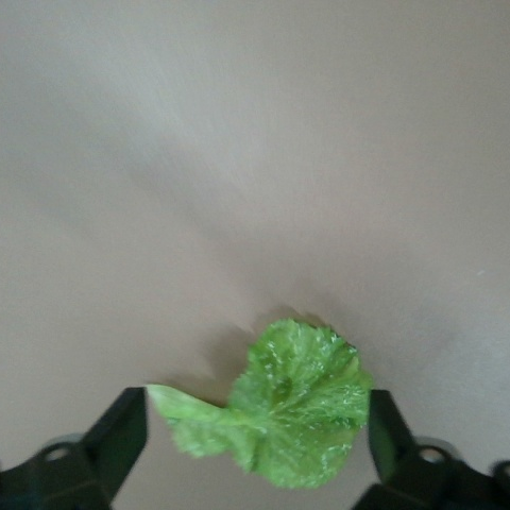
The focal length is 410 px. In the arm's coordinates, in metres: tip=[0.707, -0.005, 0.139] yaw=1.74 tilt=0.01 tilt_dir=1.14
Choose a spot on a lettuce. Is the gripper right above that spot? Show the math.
Lettuce: at (281, 409)
Going straight down, the gripper lands at: (267, 326)
Error right in the image ≈ 0.009 m
Error up in the image ≈ -0.060 m
Image right, in the arm's axes = (cos(yaw), sin(yaw)) = (cos(1.74), sin(1.74)) = (-0.168, 0.986)
Image up, in the arm's axes = (-sin(yaw), cos(yaw)) = (-0.986, -0.168)
Move = error right · image right + error up · image up = 0.009 · (-0.168, 0.986) + (-0.060) · (-0.986, -0.168) = (0.058, 0.019) m
Goal = tip + move = (0.707, -0.005) + (0.058, 0.019) = (0.765, 0.014) m
Distance to move = √(0.058² + 0.019²) = 0.061 m
Lined up (within 0.02 m)? 0.061 ≥ 0.02, so no
